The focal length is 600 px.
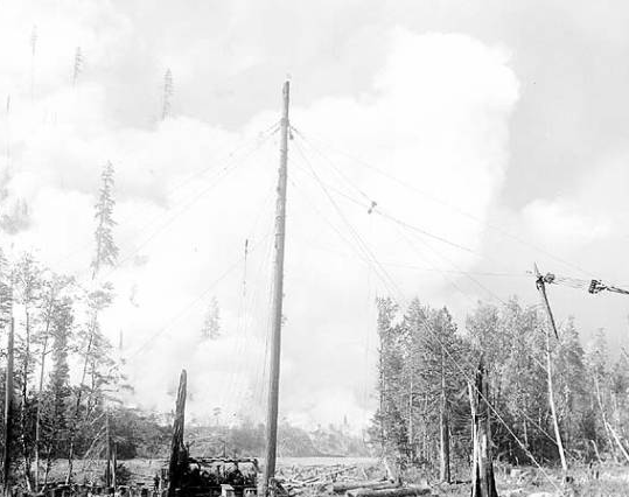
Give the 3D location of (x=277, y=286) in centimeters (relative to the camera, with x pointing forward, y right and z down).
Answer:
(1518, -95, 94)

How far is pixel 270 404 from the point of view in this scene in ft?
47.7

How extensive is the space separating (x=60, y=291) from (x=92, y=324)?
2.30 meters

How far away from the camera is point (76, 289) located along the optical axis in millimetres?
28085

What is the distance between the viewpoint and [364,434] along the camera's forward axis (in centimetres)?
5951

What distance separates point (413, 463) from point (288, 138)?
108 ft

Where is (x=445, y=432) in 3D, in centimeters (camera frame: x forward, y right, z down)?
(3786, 781, 1104)

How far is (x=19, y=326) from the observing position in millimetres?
25452

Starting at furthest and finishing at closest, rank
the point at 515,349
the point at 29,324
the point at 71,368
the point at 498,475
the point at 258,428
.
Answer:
the point at 258,428
the point at 515,349
the point at 498,475
the point at 71,368
the point at 29,324

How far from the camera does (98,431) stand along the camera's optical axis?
30.6 m

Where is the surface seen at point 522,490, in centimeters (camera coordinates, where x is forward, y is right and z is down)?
(2851, 924, 1080)

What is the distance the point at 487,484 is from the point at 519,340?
29311 millimetres

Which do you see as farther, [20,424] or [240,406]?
[240,406]

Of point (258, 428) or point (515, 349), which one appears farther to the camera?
point (258, 428)

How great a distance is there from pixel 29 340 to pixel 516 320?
113 ft

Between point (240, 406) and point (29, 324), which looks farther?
point (240, 406)

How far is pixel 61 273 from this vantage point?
2662 cm

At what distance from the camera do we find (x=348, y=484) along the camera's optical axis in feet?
100

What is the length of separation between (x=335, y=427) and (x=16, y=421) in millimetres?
40872

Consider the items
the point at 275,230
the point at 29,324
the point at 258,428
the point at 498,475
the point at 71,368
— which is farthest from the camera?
the point at 258,428

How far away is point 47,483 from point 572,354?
39.3m

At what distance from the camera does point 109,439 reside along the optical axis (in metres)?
28.8

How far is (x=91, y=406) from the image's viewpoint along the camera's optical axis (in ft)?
95.6
